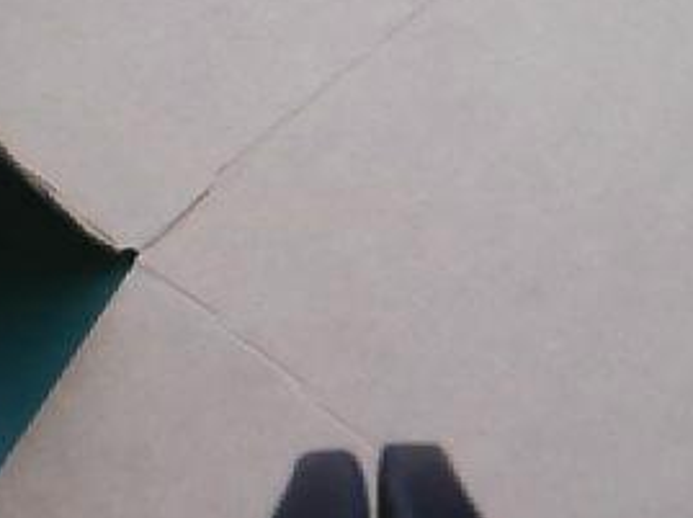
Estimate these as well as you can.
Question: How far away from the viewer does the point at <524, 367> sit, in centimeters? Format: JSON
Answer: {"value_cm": 28.4}

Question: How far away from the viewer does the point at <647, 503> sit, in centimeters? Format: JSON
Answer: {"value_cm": 27.0}

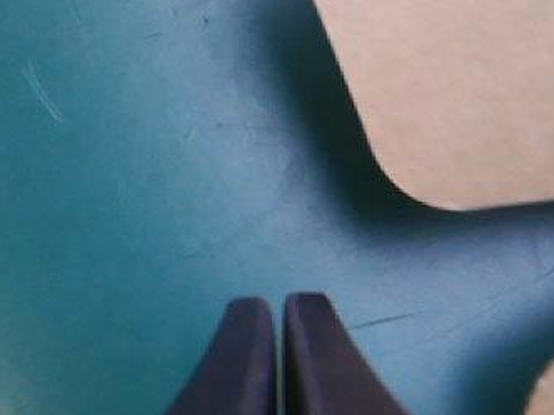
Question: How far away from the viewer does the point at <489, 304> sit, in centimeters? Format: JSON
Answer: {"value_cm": 20.7}

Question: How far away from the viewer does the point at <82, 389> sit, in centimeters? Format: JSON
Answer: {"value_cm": 20.4}

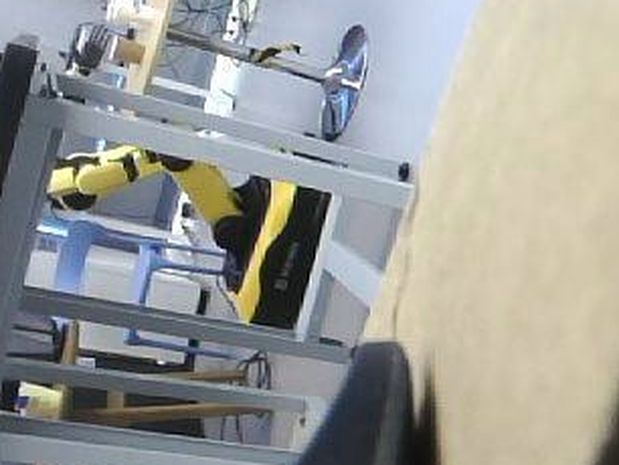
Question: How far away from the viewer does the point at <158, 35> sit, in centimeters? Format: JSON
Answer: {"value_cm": 521.0}

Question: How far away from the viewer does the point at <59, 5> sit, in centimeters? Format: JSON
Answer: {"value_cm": 567.2}

